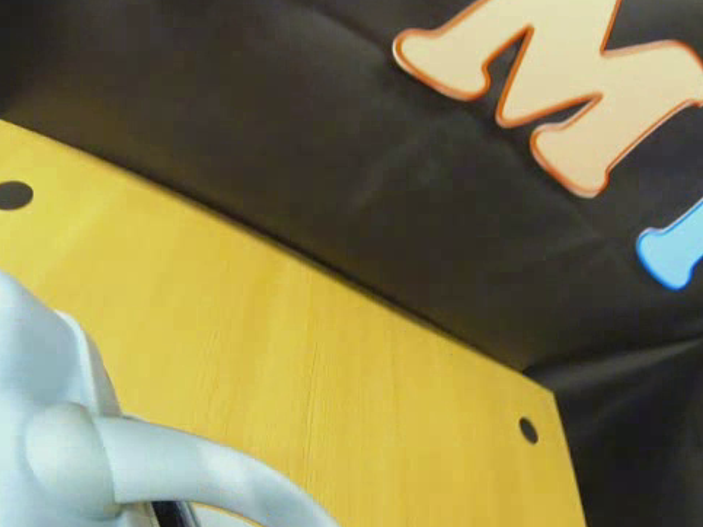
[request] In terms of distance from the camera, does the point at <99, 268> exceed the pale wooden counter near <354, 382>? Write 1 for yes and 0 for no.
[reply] 0
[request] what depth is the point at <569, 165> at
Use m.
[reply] 0.519
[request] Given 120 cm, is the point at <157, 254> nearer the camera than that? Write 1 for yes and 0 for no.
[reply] 1
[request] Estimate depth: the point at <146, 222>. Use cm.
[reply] 53.1
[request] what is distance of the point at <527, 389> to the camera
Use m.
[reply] 0.837
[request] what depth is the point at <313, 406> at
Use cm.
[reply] 48.5
